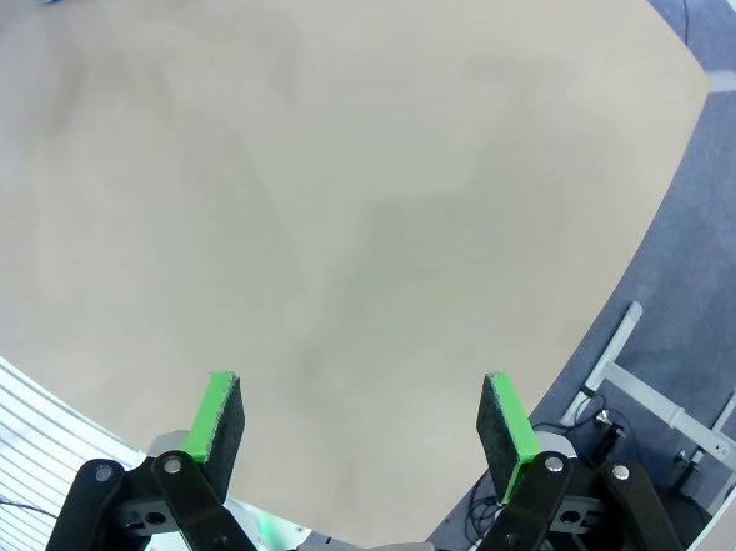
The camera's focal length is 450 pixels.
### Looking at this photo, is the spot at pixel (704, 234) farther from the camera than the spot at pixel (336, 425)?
yes

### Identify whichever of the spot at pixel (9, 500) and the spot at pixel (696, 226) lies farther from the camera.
the spot at pixel (696, 226)

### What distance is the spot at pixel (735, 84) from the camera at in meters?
1.28 m

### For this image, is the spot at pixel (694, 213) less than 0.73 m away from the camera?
no

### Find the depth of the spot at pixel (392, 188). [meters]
0.32 m

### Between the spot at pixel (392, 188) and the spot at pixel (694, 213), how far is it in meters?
1.59 m

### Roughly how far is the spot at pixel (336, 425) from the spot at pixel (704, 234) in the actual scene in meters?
1.69 m

